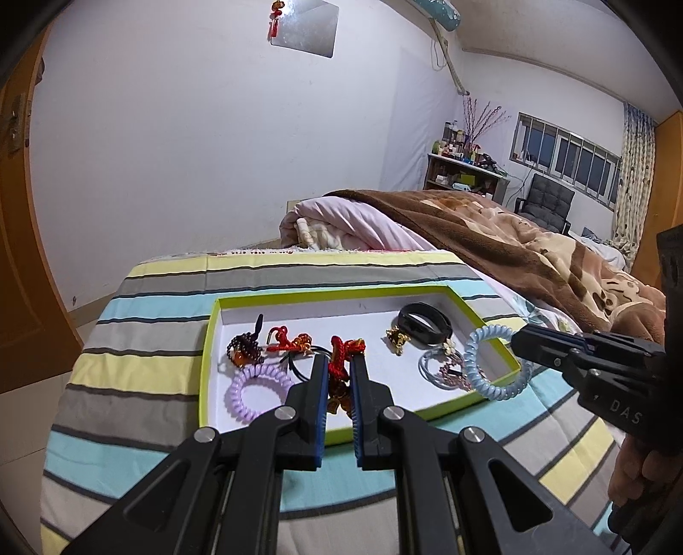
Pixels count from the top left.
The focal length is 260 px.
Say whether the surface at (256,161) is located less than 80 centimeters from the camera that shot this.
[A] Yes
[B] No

[B] No

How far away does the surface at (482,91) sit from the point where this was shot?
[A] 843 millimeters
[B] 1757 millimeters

[B] 1757 millimeters

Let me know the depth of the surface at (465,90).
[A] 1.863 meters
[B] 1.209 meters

[A] 1.863 meters

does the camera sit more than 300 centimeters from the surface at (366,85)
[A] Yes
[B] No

[B] No

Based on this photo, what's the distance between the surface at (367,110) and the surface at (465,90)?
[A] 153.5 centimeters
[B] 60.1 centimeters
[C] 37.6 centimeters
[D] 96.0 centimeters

[A] 153.5 centimeters

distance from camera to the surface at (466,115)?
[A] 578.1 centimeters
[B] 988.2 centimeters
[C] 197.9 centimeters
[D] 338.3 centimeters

[C] 197.9 centimeters

